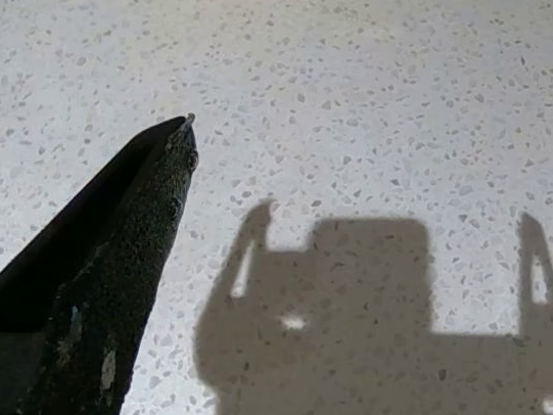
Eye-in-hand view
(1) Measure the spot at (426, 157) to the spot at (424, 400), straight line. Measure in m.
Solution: About 0.102 m apart.
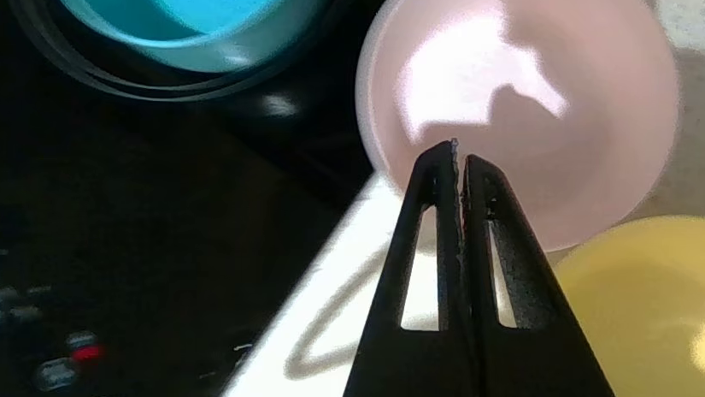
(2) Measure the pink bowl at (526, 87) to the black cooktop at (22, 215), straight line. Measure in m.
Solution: About 0.241 m apart.
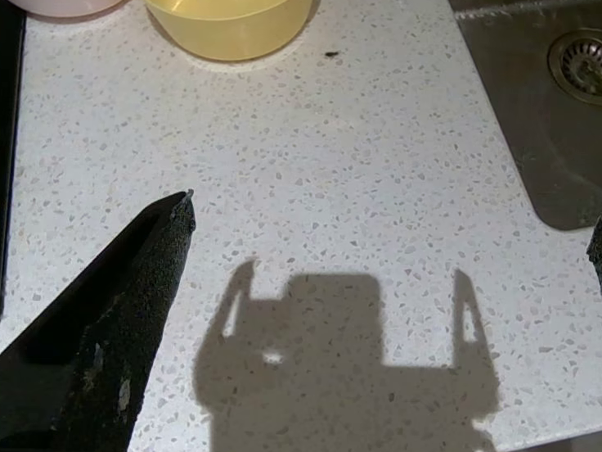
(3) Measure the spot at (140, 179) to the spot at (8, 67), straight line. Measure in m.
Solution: About 0.126 m apart.
